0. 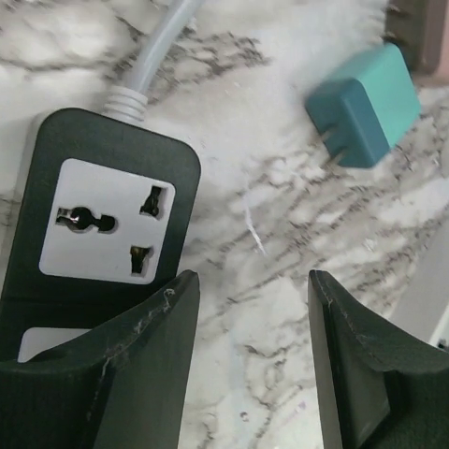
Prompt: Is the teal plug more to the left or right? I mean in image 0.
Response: right

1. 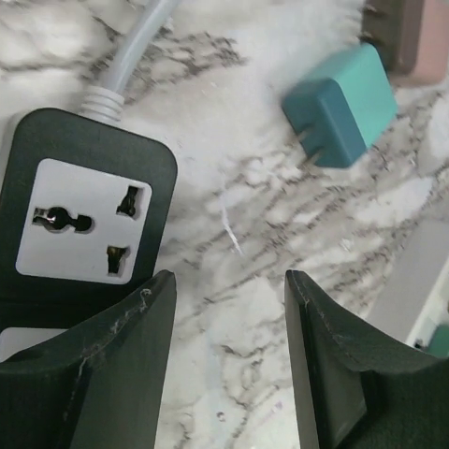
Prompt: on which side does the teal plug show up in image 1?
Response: right

